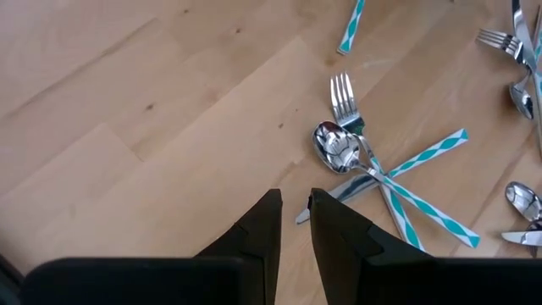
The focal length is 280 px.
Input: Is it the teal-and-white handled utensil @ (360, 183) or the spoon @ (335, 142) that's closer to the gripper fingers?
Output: The spoon
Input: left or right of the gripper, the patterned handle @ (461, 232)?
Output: Right
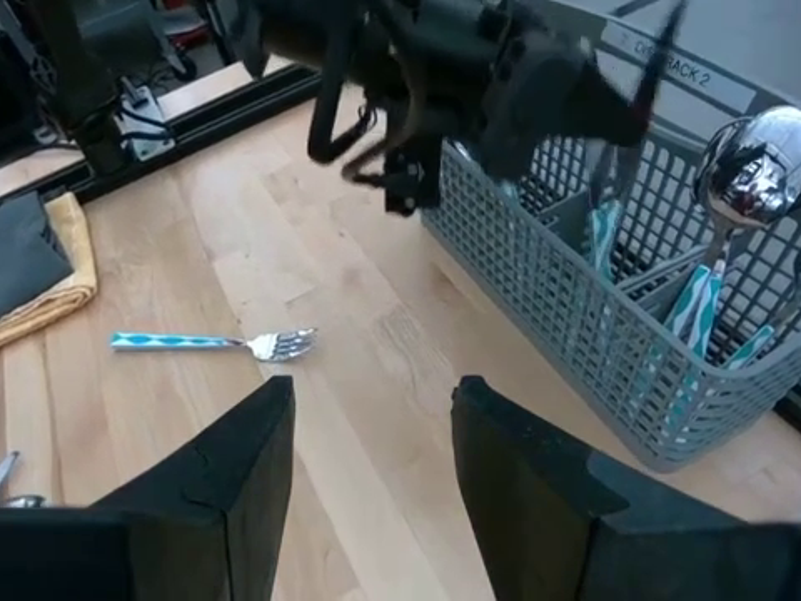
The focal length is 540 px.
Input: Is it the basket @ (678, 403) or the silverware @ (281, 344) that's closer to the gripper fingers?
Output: The basket
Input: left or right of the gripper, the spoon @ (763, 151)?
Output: Right
